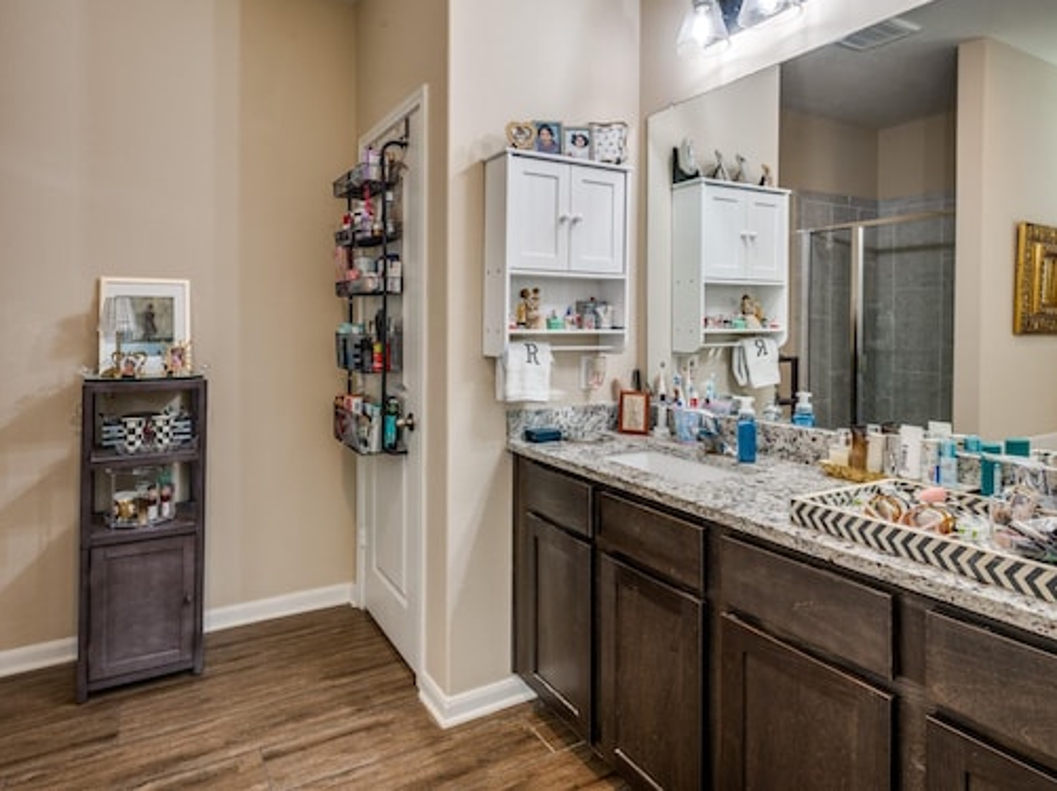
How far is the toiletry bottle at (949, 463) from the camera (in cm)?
162.9
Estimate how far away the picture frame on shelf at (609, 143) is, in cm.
238.7
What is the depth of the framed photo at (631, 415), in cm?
251.4
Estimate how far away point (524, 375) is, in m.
2.291
